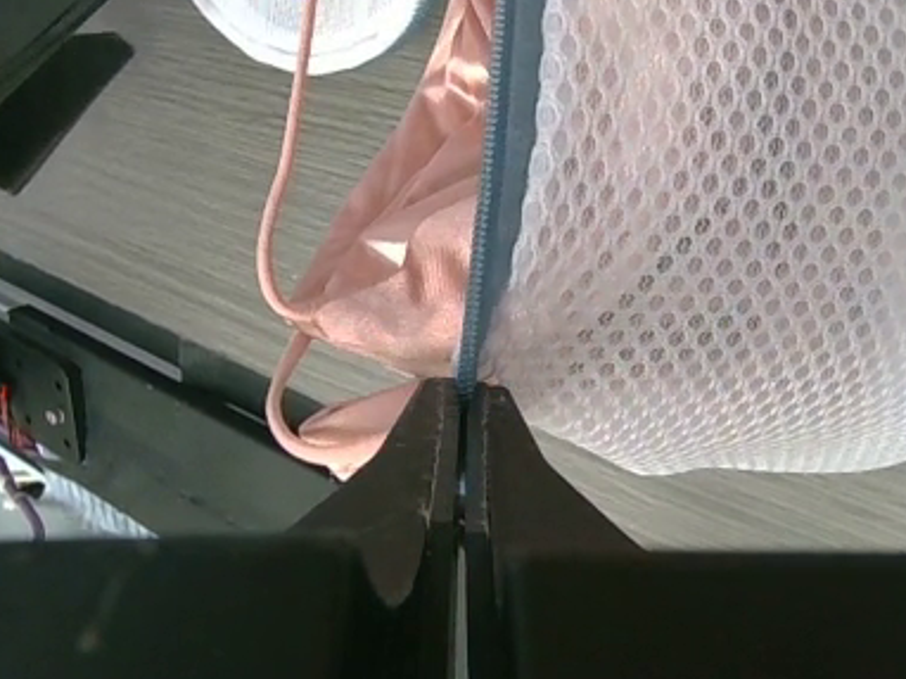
How far must the jaws travel forward to reach the level of the bag seen at x=847, y=153 (mm)? Reply in plain English. -> For the fingertips to be even with the bag seen at x=847, y=153, the arm must advance 25 mm.
How far should the end effector advance along its axis to be level with the thin strap seen at x=288, y=138 (mm)? Reply in plain English. -> Only counting the approach direction, the thin strap seen at x=288, y=138 is forward of the fingertip plane by 188 mm.
side-to-side offset of the thin strap seen at x=288, y=138 from fingertips
Give it in mm. Reply in plain English. -> In the left-right direction, the thin strap seen at x=288, y=138 is displaced from the claw by 74 mm left.
